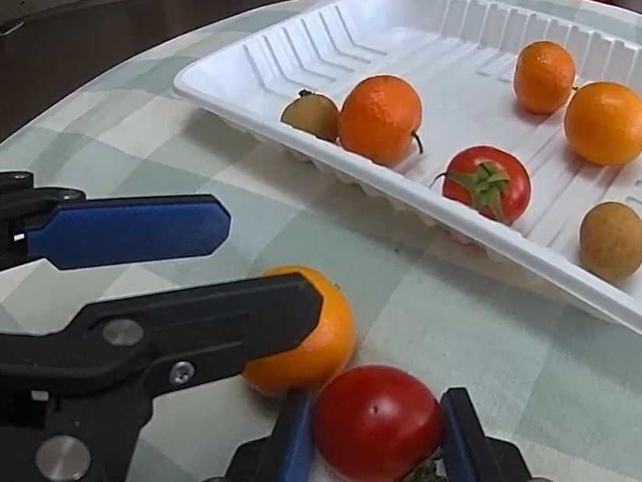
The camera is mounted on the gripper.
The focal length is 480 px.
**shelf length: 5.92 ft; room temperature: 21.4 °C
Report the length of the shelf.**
The shelf is 5.92 ft long.

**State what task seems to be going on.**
Picking up and sorting produce

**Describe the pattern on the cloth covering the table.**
The cloth has a checked pattern of pale green and off-white.

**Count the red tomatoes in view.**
Two

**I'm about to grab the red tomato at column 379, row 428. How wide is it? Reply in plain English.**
Around 3.0 centimeters across.

